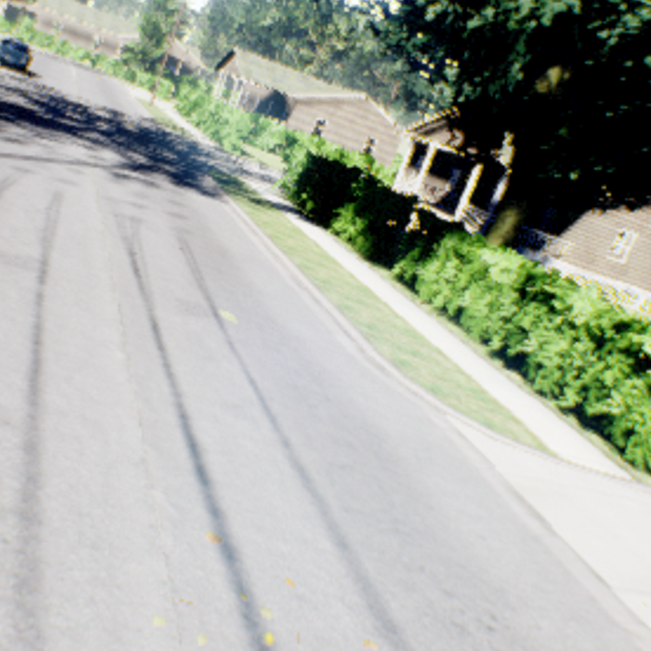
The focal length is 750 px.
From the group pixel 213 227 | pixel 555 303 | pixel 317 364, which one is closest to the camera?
pixel 317 364

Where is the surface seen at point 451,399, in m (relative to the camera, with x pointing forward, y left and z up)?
(11.99, -1.87, -1.06)

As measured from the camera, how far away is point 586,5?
49.9 ft

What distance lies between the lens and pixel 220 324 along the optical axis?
1138cm

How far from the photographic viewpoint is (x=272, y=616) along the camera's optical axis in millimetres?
5612

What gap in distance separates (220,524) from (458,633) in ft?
6.70

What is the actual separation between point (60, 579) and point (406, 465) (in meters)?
4.84

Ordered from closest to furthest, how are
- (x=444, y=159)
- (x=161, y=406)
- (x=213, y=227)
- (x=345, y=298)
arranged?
(x=161, y=406)
(x=345, y=298)
(x=213, y=227)
(x=444, y=159)

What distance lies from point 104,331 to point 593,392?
27.5 feet

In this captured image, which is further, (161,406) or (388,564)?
(161,406)

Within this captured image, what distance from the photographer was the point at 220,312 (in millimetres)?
11956

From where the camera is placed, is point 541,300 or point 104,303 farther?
point 541,300

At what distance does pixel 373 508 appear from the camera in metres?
7.77

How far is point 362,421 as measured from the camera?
987 centimetres

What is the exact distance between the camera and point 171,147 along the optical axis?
31.9 metres

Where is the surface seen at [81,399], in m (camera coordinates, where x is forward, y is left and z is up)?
(7.40, 2.43, -0.70)

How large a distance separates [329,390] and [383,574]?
3.96 meters

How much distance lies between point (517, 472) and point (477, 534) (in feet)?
7.72

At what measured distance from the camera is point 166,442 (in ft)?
24.0

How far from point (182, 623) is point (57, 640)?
866mm

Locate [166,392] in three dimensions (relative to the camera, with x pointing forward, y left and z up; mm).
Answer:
(8325, 1777, -699)

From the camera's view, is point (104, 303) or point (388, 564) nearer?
point (388, 564)

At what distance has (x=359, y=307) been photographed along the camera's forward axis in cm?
1561
